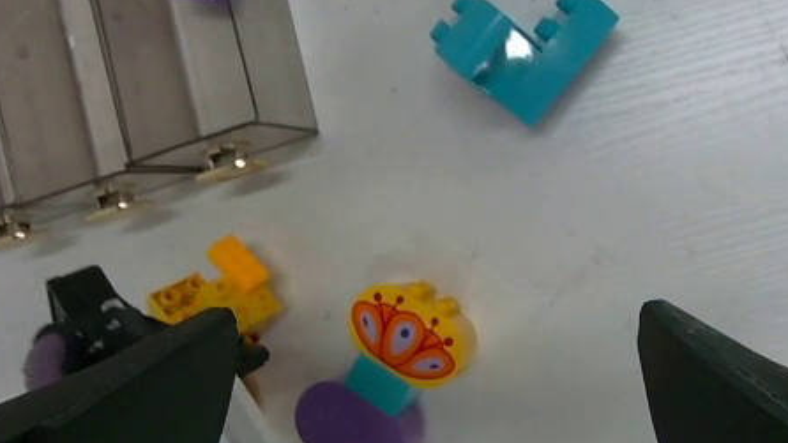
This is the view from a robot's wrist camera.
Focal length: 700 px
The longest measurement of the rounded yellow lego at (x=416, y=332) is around 6.4 centimeters.
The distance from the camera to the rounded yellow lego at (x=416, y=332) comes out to 34.4 centimeters.
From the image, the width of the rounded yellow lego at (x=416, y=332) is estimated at 4.3 centimeters.
